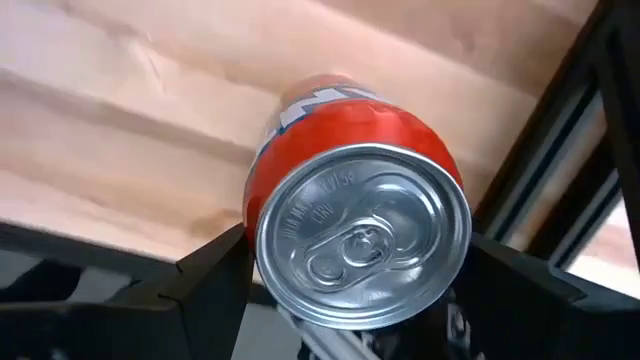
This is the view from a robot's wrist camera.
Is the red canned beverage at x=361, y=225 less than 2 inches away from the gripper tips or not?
yes
